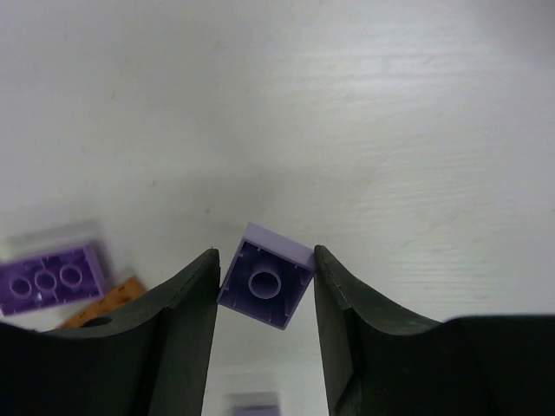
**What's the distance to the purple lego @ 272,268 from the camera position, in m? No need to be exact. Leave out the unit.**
0.14

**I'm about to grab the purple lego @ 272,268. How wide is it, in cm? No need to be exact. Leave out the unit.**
3

